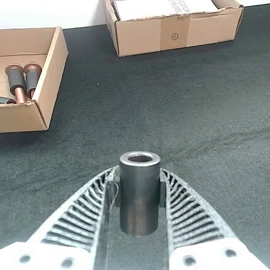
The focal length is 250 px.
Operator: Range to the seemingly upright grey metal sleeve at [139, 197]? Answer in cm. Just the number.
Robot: 11.8
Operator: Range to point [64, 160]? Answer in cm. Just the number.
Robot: 25.2
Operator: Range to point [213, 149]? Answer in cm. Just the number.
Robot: 24.7
